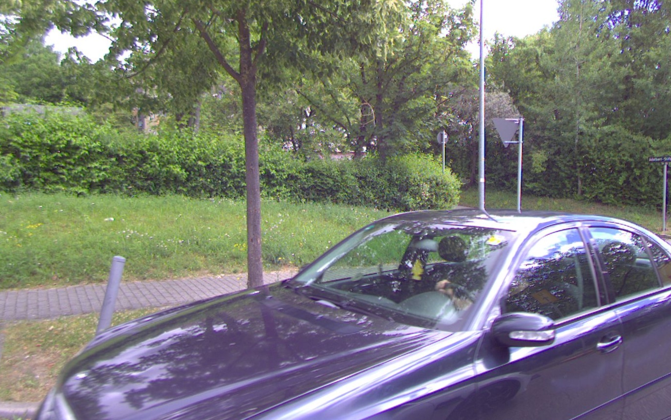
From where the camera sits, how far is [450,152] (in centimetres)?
2755

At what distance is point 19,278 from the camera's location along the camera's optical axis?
632 centimetres

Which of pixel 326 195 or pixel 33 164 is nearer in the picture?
pixel 33 164

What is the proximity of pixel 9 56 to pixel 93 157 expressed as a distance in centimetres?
339

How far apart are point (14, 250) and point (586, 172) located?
71.7 ft

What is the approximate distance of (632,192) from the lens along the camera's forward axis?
68.3 feet

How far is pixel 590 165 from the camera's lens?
70.5ft

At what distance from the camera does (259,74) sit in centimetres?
501

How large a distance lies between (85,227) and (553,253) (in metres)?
7.43

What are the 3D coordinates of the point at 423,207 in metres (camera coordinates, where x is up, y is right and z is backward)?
(0.10, 2.80, -15.30)

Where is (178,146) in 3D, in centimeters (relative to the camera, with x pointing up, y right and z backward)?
(137, -350, -1079)

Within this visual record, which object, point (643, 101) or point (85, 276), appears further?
point (643, 101)

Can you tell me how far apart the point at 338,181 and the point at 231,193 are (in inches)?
121

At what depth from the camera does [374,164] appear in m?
14.2

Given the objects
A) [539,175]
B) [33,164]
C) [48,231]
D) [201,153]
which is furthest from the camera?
[539,175]

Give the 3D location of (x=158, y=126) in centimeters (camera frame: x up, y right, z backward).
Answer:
(174, -384, -1047)

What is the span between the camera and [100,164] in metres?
10.0

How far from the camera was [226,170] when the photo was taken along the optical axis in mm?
11487

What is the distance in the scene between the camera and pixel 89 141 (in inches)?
381

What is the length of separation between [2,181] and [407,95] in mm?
9584

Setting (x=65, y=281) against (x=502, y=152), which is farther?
(x=502, y=152)

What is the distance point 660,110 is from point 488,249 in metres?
21.3

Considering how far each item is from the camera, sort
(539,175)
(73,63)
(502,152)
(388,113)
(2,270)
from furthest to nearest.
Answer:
(502,152), (539,175), (388,113), (2,270), (73,63)
